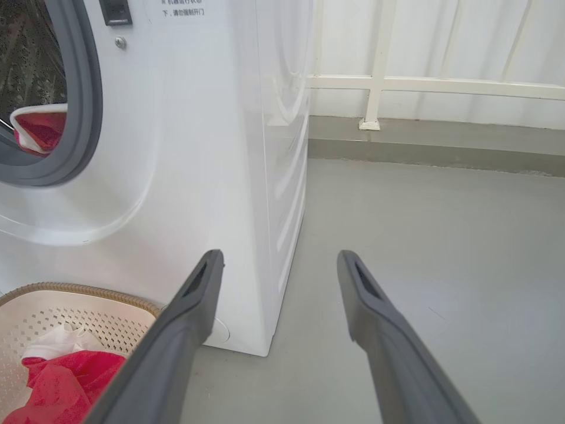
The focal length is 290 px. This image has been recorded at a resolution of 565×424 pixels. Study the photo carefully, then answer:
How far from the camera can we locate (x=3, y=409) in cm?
37.1

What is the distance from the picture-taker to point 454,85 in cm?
101.5

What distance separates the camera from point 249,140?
250 mm

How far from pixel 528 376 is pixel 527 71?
102.6cm

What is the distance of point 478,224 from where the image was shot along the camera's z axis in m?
0.767

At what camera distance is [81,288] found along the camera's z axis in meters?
0.414

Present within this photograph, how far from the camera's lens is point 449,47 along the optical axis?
38.71 inches

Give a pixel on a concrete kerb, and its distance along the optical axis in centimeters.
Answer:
(453, 144), 100.1 centimeters

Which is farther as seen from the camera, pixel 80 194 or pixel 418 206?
pixel 418 206

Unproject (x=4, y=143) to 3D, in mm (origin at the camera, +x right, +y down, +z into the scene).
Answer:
(-391, -98, 388)

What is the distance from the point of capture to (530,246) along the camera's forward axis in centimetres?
69.3

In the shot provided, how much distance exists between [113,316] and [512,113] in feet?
4.712

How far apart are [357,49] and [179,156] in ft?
3.389

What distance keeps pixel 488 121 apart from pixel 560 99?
223 millimetres

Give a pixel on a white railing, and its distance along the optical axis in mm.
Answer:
(477, 88), 1007 mm

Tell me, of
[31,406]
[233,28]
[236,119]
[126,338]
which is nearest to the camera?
[233,28]

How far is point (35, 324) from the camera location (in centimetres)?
43.1

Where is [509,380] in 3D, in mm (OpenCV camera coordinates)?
(358, 264, 438)

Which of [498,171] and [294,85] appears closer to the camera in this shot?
[294,85]
